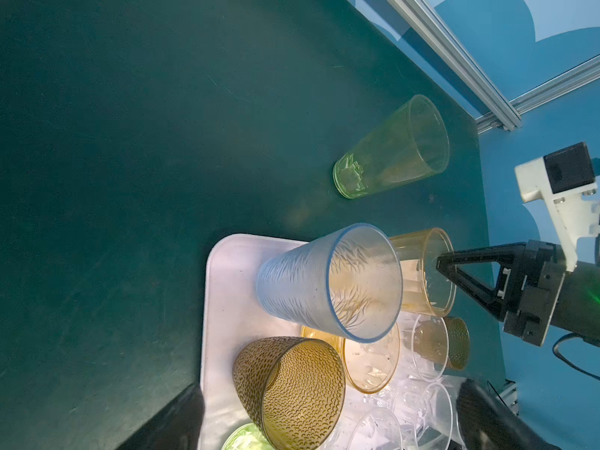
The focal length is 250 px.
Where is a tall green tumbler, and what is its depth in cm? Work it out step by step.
Pixel: (392, 152)
Edge pixels: (372, 130), (413, 182)
Size in pixels = √((413 − 372)² + (182 − 130)²) = 66 px
Actual size ≈ 7.5 cm
Depth = focal length × actual size ÷ size in pixels = 250 × 7.5 ÷ 66 = 28.4 cm
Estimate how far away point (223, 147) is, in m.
0.274
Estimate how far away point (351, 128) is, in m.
0.408
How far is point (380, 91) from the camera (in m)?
0.473
